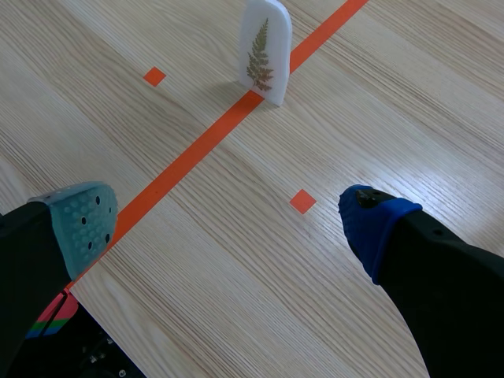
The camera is 29.8 cm above the table.
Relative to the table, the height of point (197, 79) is 0.0 cm.
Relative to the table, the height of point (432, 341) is 21.3 cm.
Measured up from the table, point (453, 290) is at 22.5 cm.
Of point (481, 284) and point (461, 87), point (481, 284) is higher.
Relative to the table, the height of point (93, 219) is 19.6 cm.
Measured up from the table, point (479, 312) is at 23.0 cm.
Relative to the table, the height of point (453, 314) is 22.3 cm.
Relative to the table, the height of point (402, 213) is 21.2 cm.
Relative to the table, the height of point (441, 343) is 21.6 cm.
